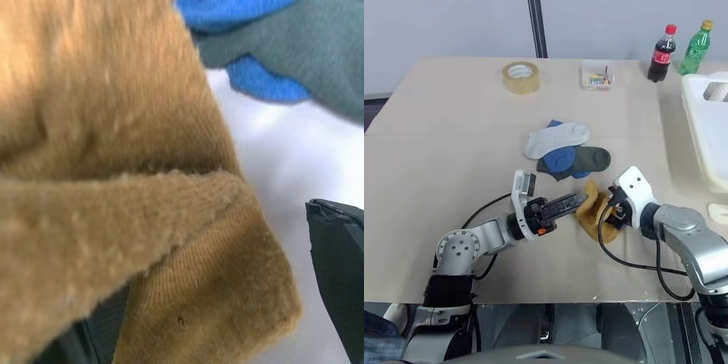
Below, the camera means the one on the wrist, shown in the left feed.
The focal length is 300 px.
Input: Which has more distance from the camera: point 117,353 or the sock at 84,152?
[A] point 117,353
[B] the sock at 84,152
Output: A
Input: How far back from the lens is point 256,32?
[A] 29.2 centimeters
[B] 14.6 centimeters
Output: B
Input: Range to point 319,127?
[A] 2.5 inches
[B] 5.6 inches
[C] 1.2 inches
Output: B
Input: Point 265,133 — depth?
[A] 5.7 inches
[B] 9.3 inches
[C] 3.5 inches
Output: A
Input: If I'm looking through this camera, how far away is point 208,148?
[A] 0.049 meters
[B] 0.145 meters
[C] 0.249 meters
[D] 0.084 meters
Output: D
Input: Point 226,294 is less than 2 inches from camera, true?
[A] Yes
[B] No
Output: B
